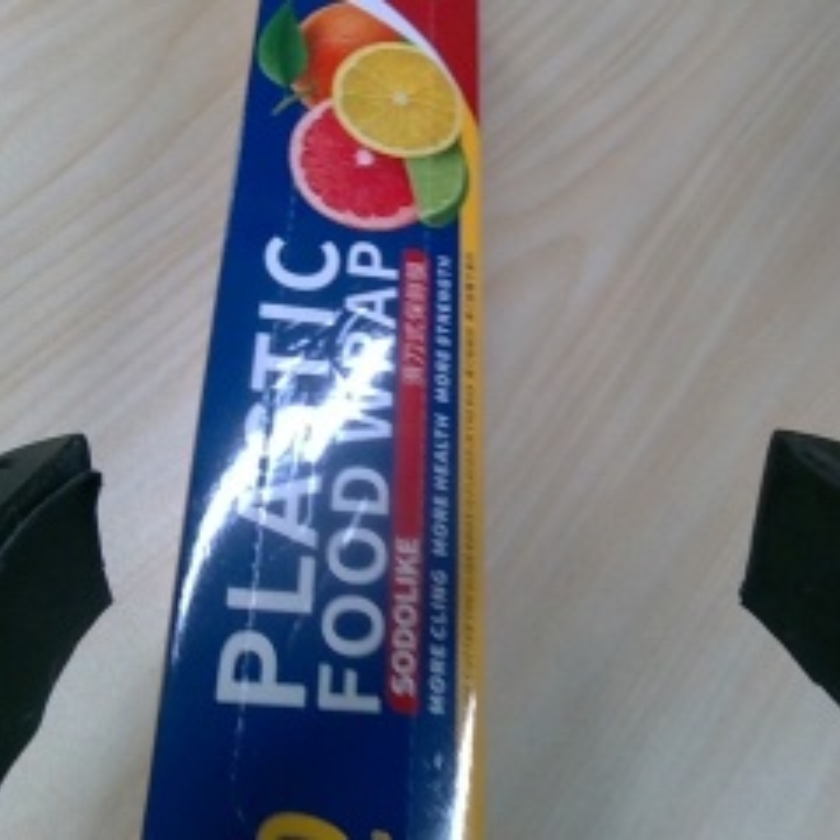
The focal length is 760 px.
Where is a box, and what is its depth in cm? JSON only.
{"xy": [316, 743], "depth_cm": 11.4}
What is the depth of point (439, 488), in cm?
13.1
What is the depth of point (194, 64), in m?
0.222
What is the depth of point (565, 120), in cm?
23.8
